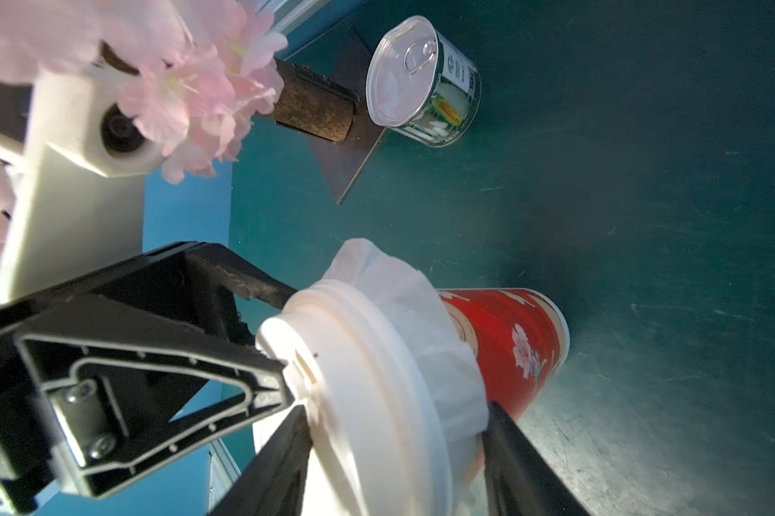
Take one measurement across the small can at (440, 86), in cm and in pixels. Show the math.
True span ~ 9.6 cm
Opposite edges: (372, 58), (479, 103)
Span in pixels = sqrt((479 - 372)**2 + (103 - 58)**2) = 116 px
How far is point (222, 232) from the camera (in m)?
0.682
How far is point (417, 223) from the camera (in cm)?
30.2
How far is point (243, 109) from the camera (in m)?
0.134
